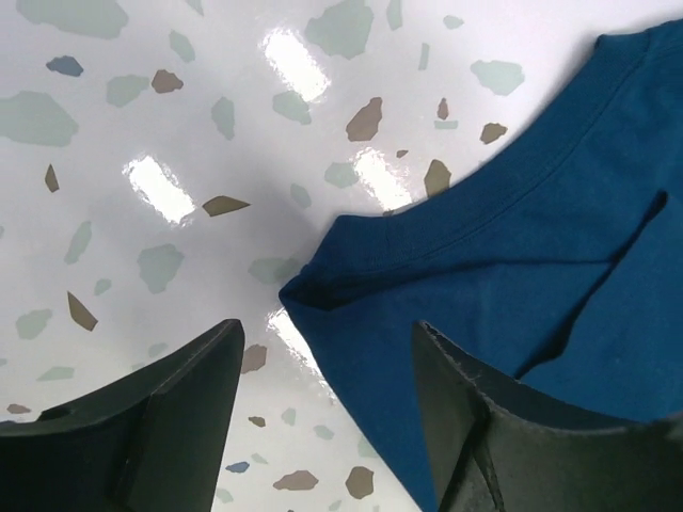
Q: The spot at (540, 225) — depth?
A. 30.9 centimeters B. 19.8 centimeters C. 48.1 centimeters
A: B
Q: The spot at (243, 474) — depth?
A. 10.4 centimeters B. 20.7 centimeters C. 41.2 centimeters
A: B
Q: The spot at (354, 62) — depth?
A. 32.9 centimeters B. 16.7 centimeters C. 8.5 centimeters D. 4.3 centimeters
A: B
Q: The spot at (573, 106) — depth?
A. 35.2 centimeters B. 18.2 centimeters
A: B
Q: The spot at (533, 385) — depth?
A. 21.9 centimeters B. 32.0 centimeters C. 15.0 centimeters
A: A
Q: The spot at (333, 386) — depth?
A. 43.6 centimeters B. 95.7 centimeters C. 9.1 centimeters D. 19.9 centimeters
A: D
